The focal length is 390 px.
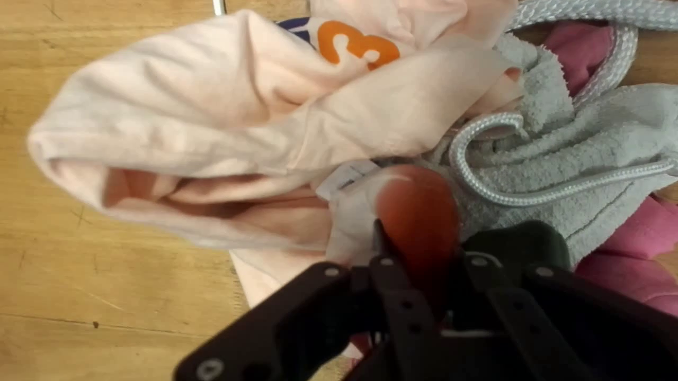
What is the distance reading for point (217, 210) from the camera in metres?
0.180

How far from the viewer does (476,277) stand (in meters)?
0.119

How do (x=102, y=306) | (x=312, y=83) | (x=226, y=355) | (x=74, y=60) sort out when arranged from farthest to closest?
(x=102, y=306)
(x=74, y=60)
(x=312, y=83)
(x=226, y=355)

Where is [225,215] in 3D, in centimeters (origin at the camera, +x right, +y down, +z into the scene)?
(-5.4, 1.1, 18.3)

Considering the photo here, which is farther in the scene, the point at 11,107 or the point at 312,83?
the point at 11,107

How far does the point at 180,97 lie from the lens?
0.156 metres

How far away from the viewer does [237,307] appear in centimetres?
29.8

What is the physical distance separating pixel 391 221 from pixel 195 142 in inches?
3.15

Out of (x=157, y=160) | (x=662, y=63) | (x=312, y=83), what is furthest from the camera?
(x=662, y=63)

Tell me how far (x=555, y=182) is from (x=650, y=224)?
79mm

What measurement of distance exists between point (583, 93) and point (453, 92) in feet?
0.350

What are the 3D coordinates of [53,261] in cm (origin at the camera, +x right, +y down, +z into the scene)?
(-22.7, 5.5, 30.7)

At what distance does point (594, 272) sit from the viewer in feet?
0.715

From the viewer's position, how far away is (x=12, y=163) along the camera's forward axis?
0.947 feet

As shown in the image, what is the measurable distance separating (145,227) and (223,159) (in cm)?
17.5

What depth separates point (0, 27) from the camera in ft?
0.863

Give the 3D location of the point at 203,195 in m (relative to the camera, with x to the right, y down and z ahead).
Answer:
(-0.060, 0.001, 0.169)

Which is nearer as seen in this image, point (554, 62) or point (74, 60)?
point (554, 62)

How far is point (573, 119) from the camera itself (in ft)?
0.637

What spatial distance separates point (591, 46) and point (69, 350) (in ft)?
1.425

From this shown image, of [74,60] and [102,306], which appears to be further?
[102,306]

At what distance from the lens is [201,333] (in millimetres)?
309

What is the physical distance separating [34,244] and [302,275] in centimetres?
29.6
